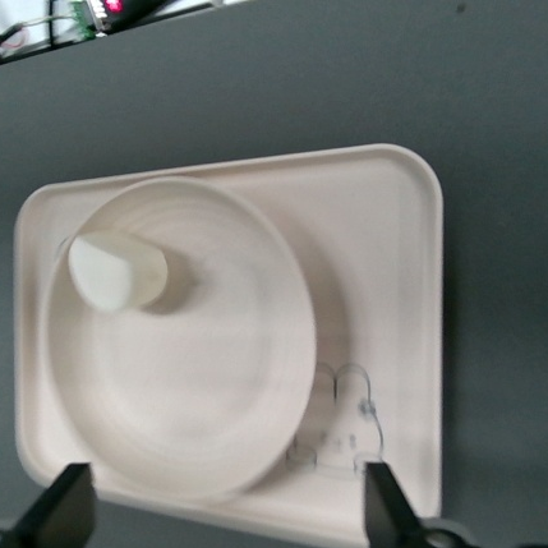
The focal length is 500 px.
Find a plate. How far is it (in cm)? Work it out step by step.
Pixel: (184, 388)
Edge pixels: (180, 178), (180, 498)
Apparent span = 498 − 178 = 320 px
Real span ≈ 20.3 cm
Depth = focal length × real span ÷ apparent span = 500 × 20.3 ÷ 320 = 31.7 cm
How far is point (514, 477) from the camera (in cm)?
25.1
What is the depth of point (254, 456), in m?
0.307
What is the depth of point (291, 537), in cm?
29.9
